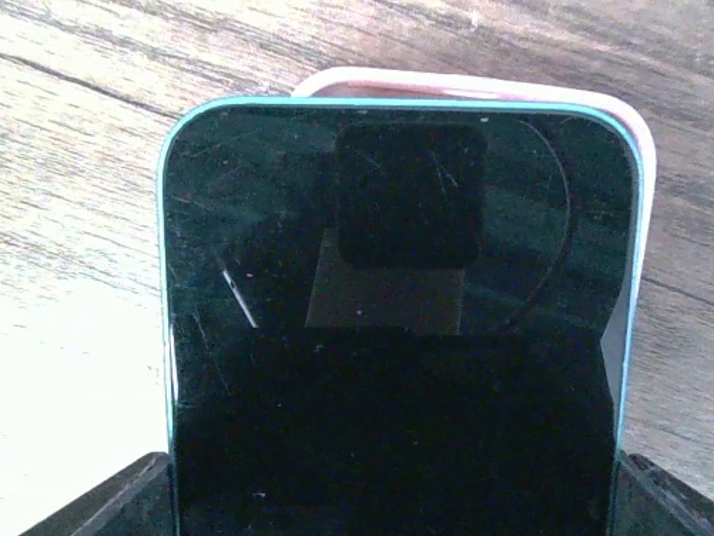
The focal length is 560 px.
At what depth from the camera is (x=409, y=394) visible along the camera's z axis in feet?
0.278

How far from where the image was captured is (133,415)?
0.135 metres

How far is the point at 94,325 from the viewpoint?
0.134 metres

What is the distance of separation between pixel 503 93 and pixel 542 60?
0.035 feet

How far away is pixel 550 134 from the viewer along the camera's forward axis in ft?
0.260

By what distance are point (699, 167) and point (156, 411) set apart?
0.444ft

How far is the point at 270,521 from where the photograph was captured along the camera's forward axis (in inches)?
3.43

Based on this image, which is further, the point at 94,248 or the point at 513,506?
the point at 94,248

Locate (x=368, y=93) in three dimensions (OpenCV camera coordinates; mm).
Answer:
(3, -38, 122)

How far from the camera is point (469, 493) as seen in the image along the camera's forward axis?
85 mm

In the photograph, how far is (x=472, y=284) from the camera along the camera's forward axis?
0.272ft

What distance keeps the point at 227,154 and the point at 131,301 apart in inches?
2.55

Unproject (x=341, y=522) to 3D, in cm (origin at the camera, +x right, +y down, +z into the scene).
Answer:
(-0.2, 4.0, 8.6)

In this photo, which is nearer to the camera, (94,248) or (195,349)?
(195,349)

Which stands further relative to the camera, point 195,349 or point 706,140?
point 706,140

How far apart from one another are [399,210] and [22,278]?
0.101m

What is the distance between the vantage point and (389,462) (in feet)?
0.280

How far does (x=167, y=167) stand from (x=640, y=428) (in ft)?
0.370

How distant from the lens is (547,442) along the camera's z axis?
0.084m

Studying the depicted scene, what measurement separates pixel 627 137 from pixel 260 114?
53 mm

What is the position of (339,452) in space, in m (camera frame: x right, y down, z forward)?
(-0.003, 0.029, 0.086)
